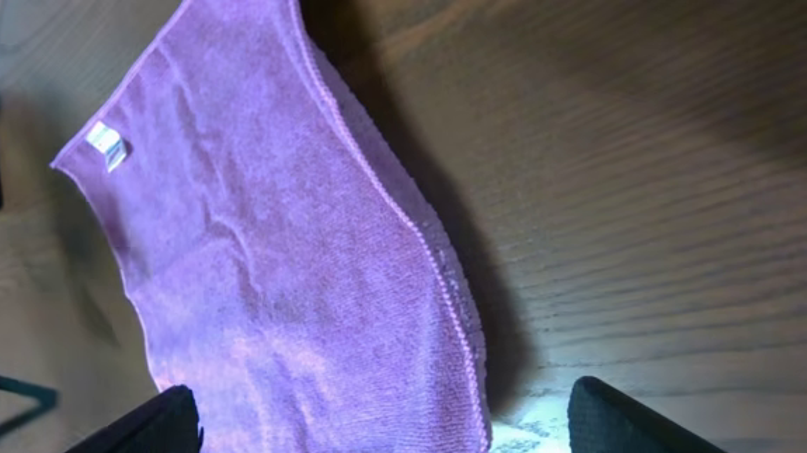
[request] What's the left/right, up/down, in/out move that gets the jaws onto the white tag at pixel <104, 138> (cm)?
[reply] I'd say 21.2 cm to the left, 0.5 cm up and 28.4 cm forward.
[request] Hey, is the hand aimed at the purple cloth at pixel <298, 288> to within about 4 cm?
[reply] No
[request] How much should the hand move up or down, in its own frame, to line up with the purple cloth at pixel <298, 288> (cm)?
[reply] The up/down move of the end effector in its own frame that lines it up with the purple cloth at pixel <298, 288> is 5.7 cm down.
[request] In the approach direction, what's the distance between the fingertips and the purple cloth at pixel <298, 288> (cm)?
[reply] 15.7 cm or so.
